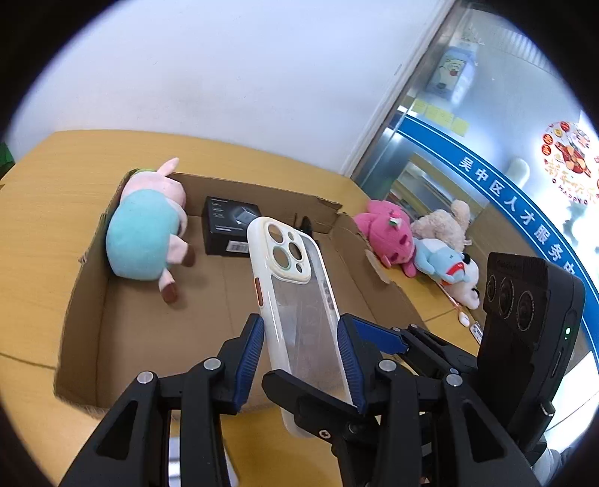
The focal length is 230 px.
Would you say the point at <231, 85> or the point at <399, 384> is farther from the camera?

the point at <231, 85>

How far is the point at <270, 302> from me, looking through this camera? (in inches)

5.2 inches

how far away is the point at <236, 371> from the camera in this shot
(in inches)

3.1 inches

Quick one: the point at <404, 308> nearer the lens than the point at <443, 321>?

yes

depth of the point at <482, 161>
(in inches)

22.8 inches

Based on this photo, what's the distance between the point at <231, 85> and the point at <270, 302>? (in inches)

31.5 inches

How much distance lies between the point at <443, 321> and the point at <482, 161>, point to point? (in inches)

23.2 inches

